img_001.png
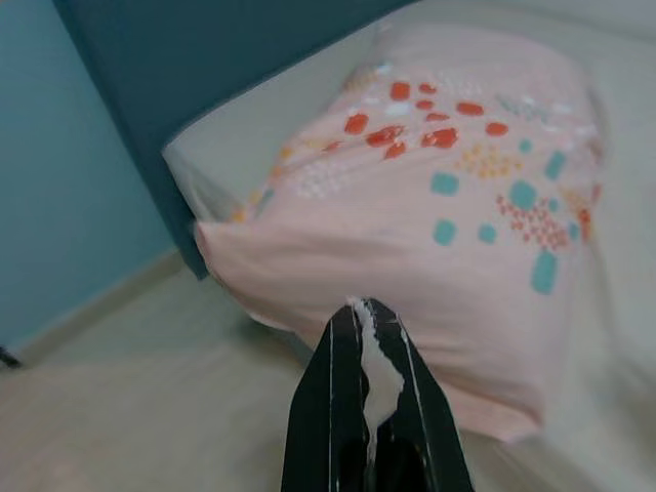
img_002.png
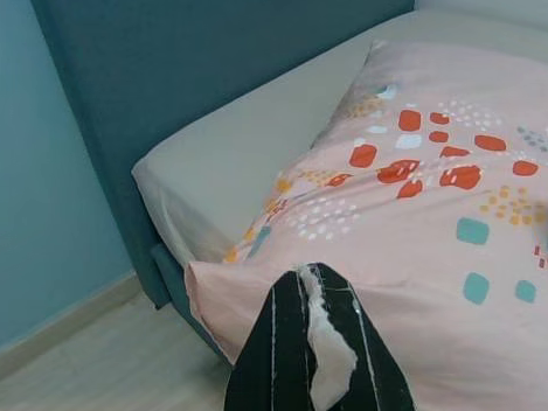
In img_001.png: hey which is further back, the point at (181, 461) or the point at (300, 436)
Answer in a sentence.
Between the point at (181, 461) and the point at (300, 436), the greater distance from the camera belongs to the point at (181, 461).
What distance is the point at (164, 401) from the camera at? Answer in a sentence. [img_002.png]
In camera coordinates, the point at (164, 401) has a depth of 0.928 metres.
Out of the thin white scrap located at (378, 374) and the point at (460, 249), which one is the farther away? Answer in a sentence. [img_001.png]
From the camera's viewpoint, the farther of the thin white scrap located at (378, 374) and the point at (460, 249) is the point at (460, 249).
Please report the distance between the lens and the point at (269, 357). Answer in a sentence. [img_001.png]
The depth of the point at (269, 357) is 0.926 metres.
